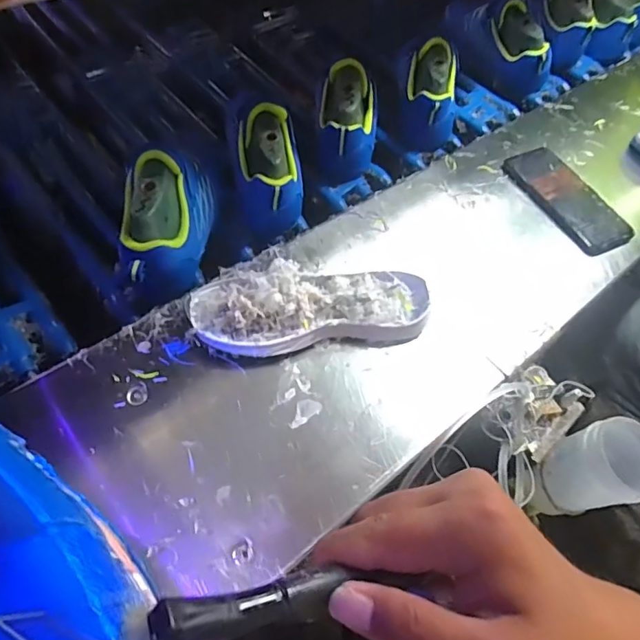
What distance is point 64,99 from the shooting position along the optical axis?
0.64 metres

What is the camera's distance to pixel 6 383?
44.6 centimetres

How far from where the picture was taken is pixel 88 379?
0.42 meters

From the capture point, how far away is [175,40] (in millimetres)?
757

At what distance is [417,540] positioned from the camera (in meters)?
0.21

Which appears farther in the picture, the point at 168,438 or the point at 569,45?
the point at 569,45

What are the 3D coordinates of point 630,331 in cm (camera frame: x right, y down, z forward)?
(42.9, 1.6, 71.0)

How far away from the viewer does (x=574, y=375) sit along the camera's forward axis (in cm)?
77.4

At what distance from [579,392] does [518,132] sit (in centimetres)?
37.0

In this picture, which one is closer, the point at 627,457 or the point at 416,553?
the point at 416,553

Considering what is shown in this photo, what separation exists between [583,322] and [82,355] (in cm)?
67.4

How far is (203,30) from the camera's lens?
77.5cm

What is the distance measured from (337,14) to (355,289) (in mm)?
673

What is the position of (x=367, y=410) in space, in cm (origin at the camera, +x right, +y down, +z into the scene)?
(4.0, 7.6, 43.0)

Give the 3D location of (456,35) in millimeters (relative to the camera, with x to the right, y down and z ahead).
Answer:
(231, -483, 854)

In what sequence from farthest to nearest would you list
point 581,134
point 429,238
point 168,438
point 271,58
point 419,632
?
1. point 271,58
2. point 581,134
3. point 429,238
4. point 168,438
5. point 419,632

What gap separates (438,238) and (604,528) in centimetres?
89.7

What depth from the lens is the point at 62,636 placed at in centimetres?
17.8

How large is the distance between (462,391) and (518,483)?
0.10 metres

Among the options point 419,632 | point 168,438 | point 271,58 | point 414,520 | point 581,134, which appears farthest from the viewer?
point 271,58

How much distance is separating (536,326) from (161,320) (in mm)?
359

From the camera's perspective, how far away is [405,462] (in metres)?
0.41

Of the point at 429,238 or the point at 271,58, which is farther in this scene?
the point at 271,58
